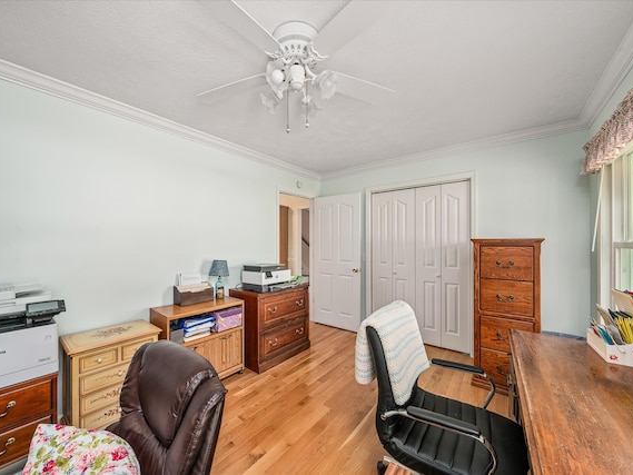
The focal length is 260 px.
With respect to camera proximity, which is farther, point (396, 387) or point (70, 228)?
point (70, 228)

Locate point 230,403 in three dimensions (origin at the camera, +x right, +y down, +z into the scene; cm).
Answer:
(-71, 136, 214)

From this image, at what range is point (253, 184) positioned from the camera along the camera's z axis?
3303 mm

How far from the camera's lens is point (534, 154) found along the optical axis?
2723 millimetres

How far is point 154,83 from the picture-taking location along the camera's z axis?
1827 mm

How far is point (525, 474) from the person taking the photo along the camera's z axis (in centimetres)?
106

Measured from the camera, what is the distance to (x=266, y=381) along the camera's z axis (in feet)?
8.18

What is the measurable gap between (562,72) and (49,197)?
360 centimetres

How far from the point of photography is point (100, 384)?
174cm

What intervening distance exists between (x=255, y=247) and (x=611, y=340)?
9.89ft

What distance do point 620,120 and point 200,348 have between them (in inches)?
132

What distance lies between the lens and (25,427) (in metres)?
1.43

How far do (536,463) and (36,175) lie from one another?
9.63 feet

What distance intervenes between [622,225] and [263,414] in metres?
3.09

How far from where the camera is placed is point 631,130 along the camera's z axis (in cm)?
146

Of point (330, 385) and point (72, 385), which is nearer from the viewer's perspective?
point (72, 385)

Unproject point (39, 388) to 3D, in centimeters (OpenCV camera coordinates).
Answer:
(-161, 87, 147)

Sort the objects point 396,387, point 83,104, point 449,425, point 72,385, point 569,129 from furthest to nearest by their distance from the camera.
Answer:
point 569,129 → point 83,104 → point 72,385 → point 396,387 → point 449,425

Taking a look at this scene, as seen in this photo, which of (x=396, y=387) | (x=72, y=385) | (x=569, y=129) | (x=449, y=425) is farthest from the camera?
(x=569, y=129)

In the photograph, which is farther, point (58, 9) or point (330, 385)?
point (330, 385)

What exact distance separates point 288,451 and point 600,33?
116 inches

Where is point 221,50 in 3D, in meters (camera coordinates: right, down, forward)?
(-0.55, -1.08, 1.50)

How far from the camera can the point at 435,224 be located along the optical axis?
129 inches
